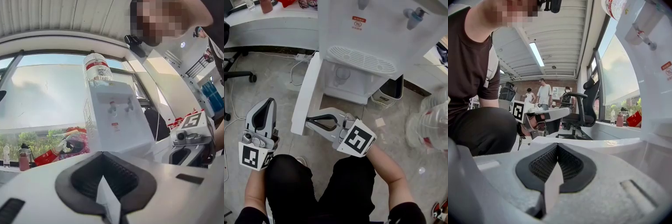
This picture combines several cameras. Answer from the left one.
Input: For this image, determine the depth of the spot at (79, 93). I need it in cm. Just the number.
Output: 110.1
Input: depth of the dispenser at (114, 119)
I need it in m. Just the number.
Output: 0.405
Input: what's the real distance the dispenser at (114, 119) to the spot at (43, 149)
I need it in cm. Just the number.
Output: 71.9
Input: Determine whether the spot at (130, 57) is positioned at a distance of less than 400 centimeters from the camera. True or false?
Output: true
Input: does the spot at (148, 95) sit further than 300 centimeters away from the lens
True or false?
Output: false
